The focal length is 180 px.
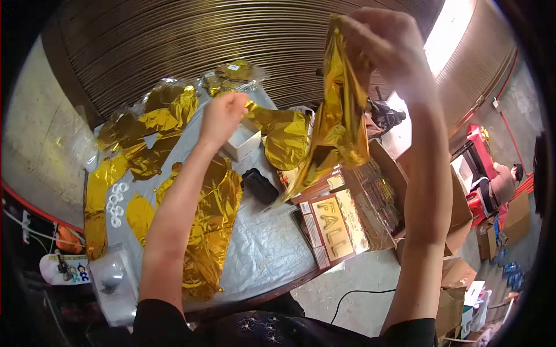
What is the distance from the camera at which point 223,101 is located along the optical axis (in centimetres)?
30.3

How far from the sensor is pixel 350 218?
467 mm

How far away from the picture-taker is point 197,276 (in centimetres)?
36.8

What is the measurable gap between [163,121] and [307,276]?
693 mm

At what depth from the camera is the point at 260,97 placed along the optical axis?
656 mm

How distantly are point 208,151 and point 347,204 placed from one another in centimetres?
40.0

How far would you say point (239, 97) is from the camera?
1.105ft

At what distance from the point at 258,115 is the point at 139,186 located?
48.2 cm

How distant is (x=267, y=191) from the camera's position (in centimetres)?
49.1

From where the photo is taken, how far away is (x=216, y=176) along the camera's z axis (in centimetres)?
49.7

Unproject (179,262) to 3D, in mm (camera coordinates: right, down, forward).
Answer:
(-170, 160, 259)

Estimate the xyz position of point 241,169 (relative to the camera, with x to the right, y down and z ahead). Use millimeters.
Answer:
(-97, -11, 529)

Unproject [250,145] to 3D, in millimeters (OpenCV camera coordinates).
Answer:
(-67, -78, 507)

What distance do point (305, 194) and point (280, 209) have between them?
78mm

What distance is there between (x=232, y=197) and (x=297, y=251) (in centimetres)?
22.8

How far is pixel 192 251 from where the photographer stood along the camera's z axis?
401 millimetres

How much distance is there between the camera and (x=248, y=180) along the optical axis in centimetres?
49.6

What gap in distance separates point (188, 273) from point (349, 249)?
0.432 metres
